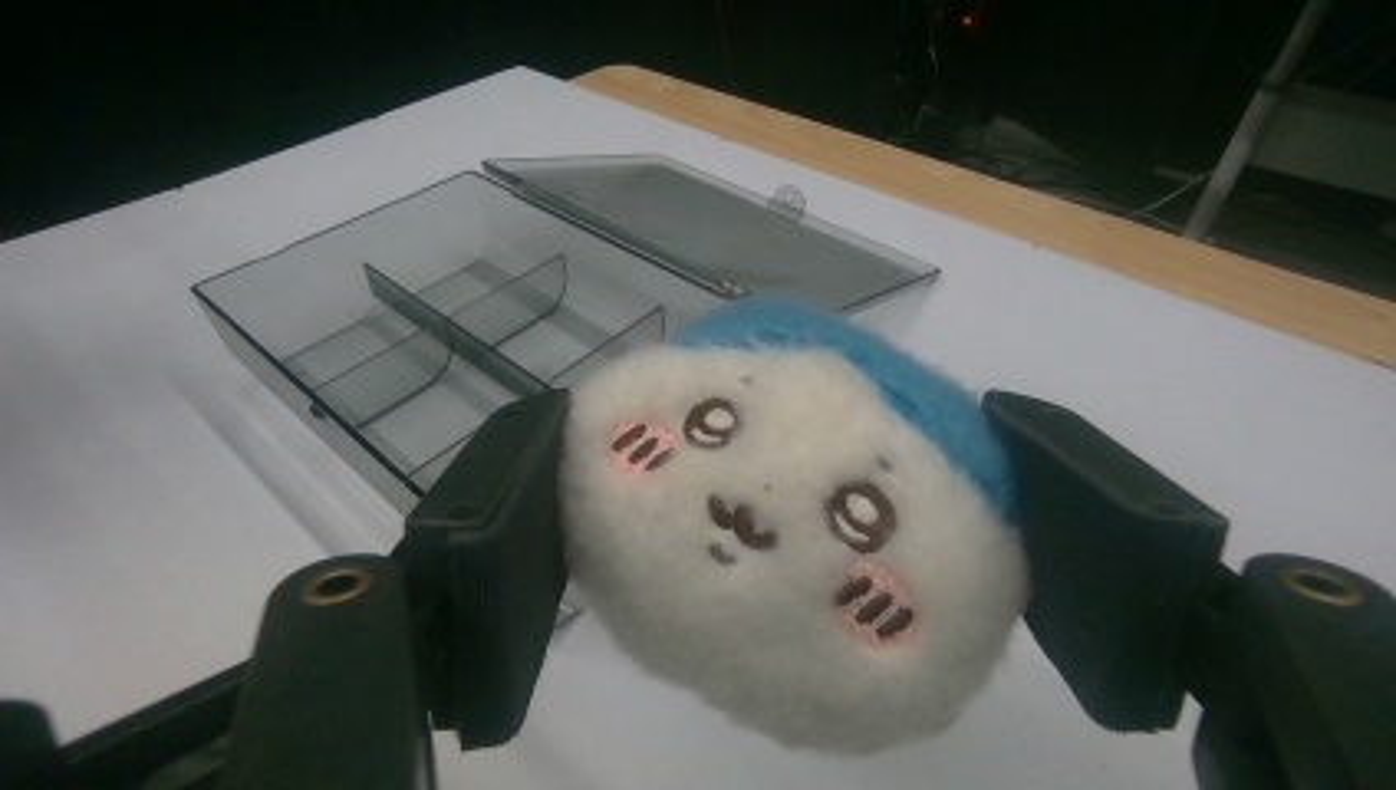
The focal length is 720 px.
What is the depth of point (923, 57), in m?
1.73
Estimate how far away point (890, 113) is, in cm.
162.6
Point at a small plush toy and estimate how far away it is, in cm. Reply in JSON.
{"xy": [798, 564], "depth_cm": 7.1}
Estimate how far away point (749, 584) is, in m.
0.07
